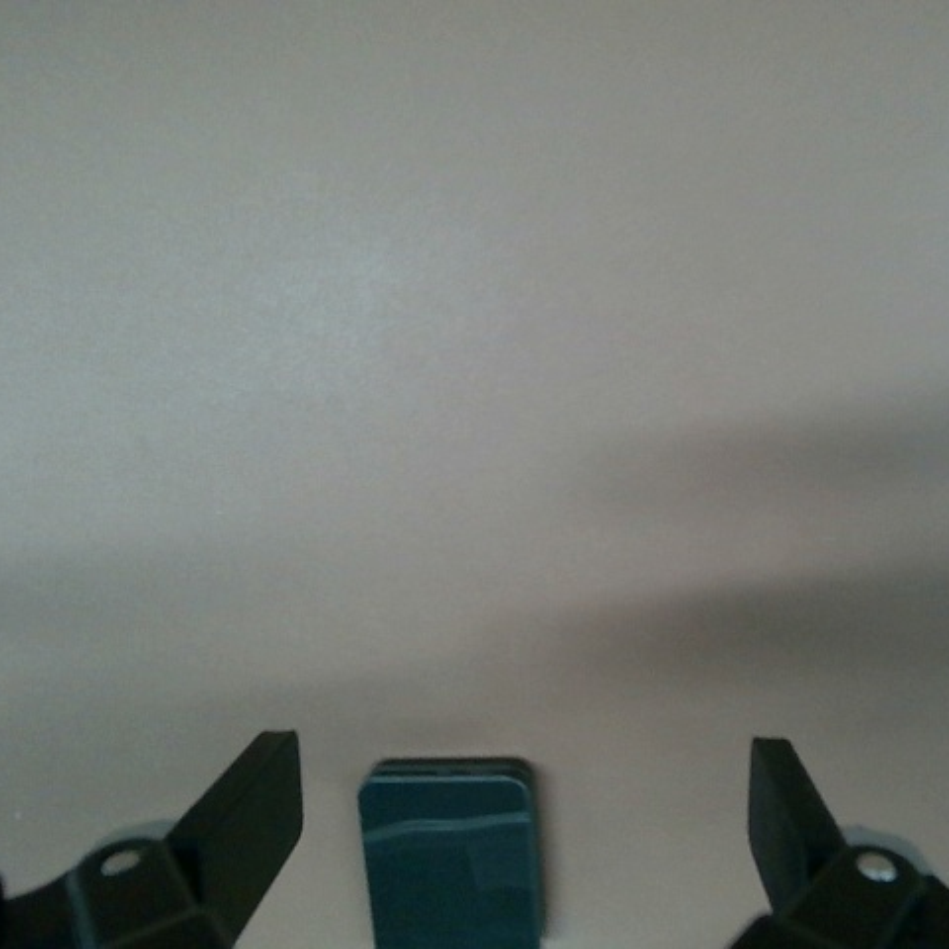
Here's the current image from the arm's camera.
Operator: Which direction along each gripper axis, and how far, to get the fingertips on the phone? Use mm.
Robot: Move 44 mm left, 113 mm down and 139 mm forward.
